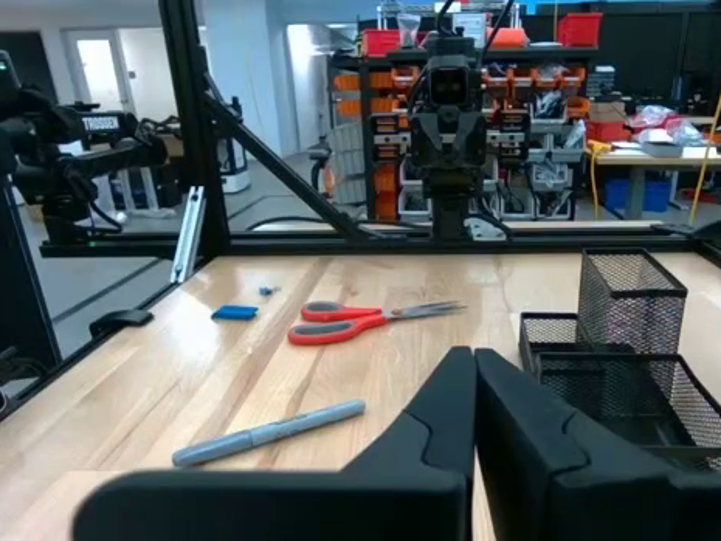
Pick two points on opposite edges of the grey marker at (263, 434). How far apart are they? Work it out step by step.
Physical size ≈ 13.4 cm
Endpoints: (174, 461), (363, 405)
Size in the image = sqrt((363 - 174)^2 + (461 - 405)^2) = 197 px
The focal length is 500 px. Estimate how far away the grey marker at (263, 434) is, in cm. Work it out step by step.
Distance = focal length * physical size / size in the image = 500 * 13.4 / 197 = 34.0 cm
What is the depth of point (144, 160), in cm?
89.6
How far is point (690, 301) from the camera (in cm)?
56.8
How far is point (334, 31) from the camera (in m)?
5.138
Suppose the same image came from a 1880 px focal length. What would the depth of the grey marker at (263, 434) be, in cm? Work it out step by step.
Distance = focal length * physical size / size in the image = 1880 * 13.4 / 197 = 127.9 cm
